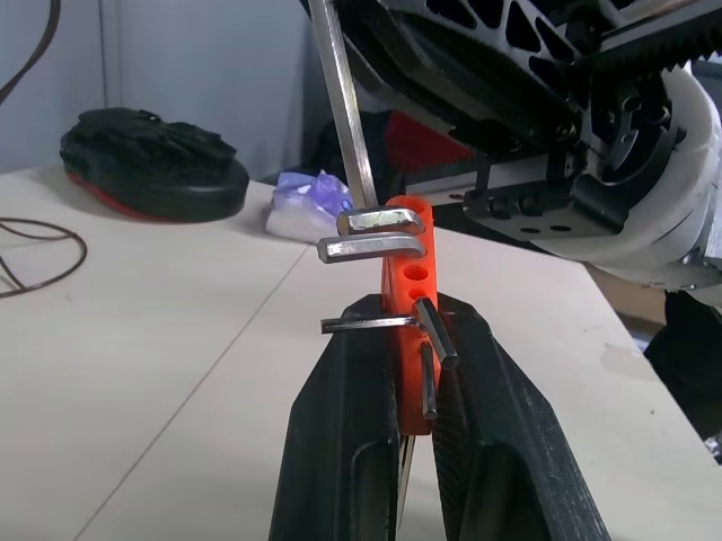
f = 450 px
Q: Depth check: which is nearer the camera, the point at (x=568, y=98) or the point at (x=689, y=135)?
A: point at (x=568, y=98)
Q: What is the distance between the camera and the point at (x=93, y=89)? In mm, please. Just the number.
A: 853
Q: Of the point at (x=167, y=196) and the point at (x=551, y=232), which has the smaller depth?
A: point at (x=551, y=232)
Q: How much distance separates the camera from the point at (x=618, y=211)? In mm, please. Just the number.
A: 116
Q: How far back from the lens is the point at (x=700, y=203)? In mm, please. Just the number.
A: 136
